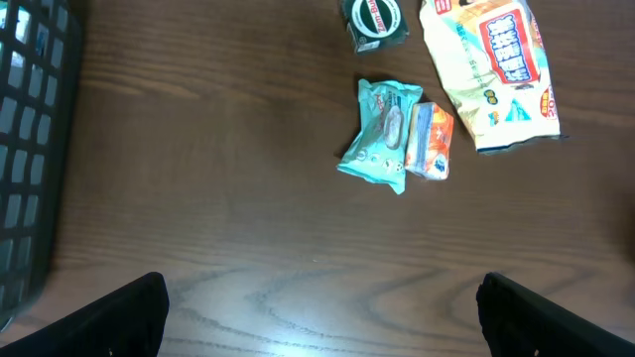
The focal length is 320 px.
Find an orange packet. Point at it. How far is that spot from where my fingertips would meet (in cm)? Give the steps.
Where the fingertips would meet: at (316, 292), depth ≈ 9.5 cm
Orange packet: at (433, 122), depth ≈ 33.0 cm
Forward = object depth − fingertip depth = 33.0 − 9.5 = 23.5 cm
Right of the fingertips ≈ 11.7 cm
Down from the fingertips ≈ -9.2 cm
Total distance = √(forward² + right² + down²) = √(23.5² + 11.7² + (-9.2)²) = 27.8 cm
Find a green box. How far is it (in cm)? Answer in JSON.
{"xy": [375, 20], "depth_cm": 35.7}
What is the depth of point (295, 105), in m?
0.362
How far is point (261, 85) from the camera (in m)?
0.360
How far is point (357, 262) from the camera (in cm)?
35.4
